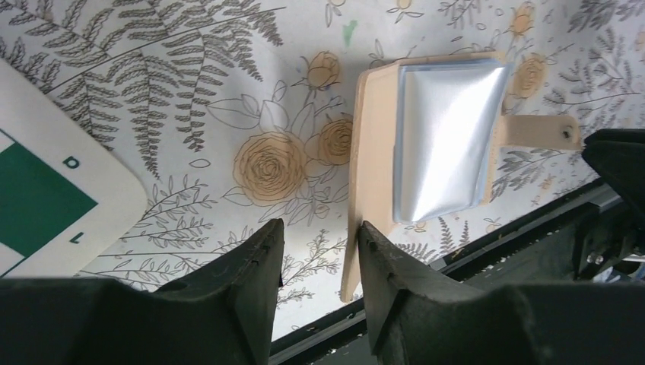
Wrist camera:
Pixel (516, 269) sits 11 inches from the camera.
The distance from the camera to pixel (76, 43) is 5 inches.
The front-to-back separation from pixel (55, 309) back to pixel (544, 187) is 9 inches.
Along the camera's viewing axis, pixel (370, 214) is 7 inches out.
Relative to the camera, pixel (169, 76) sits at a depth of 6 inches.
The straight-line distance between pixel (55, 309) and pixel (370, 214) is 6 inches.
From where the picture was taken, pixel (573, 51) is about 9 inches away.
